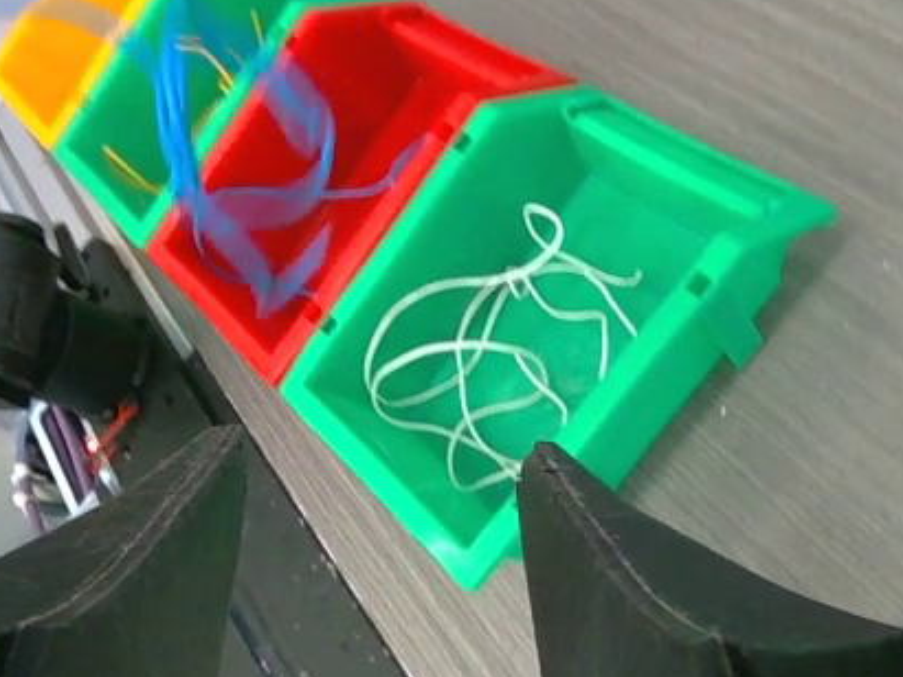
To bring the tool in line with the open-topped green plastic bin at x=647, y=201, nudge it right.
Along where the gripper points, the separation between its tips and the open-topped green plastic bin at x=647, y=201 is 0.199m.
